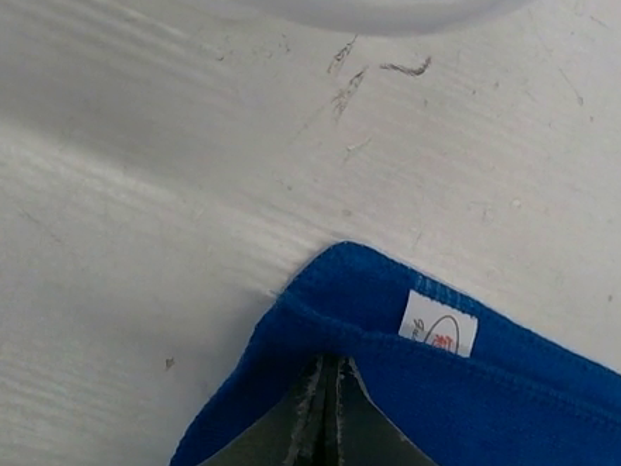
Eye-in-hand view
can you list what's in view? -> there's a blue cloth with a small tag, a scuffed pale surface, the dark tip of a gripper, and part of a whitish rounded object at the top edge.
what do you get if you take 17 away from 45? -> 45 minus 17 is 28.
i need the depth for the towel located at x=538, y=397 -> around 6.9 inches
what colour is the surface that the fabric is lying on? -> it's a pale white-grey colour with some dark scuff marks.
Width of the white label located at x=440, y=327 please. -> around 0.5 inches
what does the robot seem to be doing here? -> it looks like the gripper is reaching for or handling a piece of cloth, maybe to pick it up or fold it.
